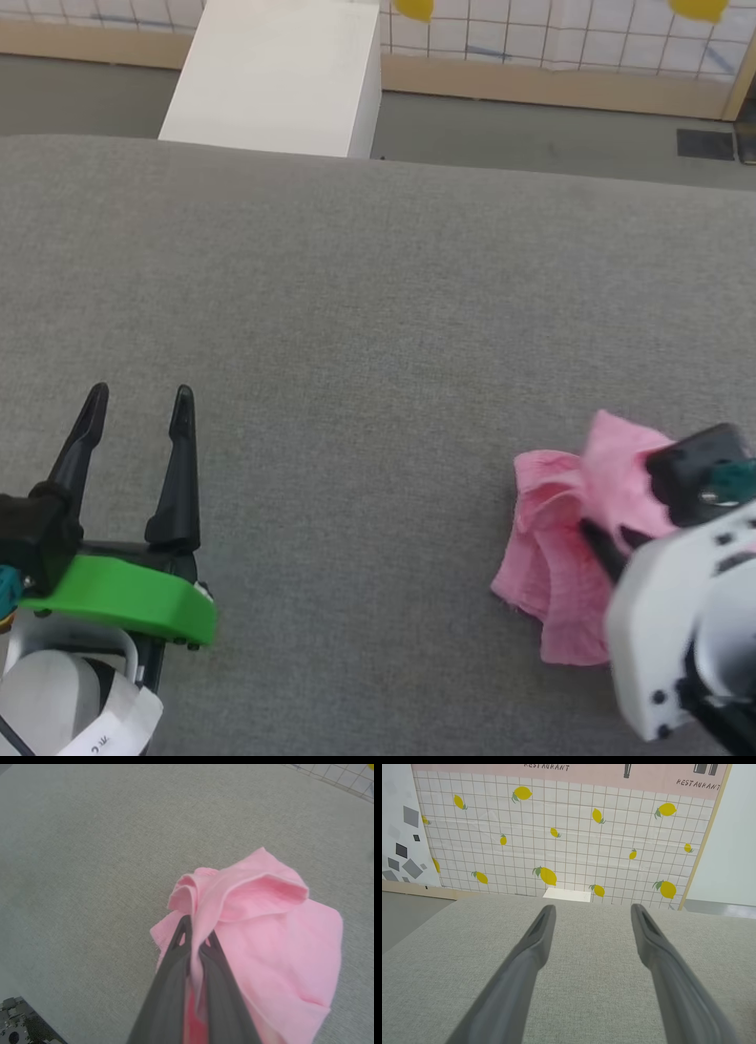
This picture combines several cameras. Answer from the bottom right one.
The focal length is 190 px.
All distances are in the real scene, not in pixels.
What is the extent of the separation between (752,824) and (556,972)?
1172 mm

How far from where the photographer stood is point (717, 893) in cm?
101.0

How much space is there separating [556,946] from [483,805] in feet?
2.513

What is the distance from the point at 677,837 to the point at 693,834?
6.3cm

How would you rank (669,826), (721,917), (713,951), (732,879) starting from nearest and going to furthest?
(713,951) → (721,917) → (669,826) → (732,879)

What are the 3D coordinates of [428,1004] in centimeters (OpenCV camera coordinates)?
(-15.3, 11.0, 21.7)

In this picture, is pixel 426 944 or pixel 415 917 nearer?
pixel 426 944

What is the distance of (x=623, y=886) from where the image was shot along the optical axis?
89.4 centimetres

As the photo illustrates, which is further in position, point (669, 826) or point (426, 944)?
point (669, 826)

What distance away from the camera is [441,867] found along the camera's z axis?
3.177ft

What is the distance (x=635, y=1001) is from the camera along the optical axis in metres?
0.216

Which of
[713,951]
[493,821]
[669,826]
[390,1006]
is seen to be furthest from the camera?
[493,821]

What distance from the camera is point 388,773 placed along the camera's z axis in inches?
30.15

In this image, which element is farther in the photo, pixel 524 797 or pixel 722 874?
pixel 722 874

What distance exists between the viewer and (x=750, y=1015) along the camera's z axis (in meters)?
0.198

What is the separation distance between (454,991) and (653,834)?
0.818 m

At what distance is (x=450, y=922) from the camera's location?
0.357 m

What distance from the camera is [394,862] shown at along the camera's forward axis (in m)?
0.982

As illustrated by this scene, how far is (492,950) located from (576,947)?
123 millimetres

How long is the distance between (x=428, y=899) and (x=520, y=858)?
0.586 m

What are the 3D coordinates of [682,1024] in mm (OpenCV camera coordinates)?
(32, 35, 52)

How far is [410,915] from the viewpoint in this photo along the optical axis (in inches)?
37.00

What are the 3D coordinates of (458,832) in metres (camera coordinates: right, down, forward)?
(-0.491, -0.319, 0.864)
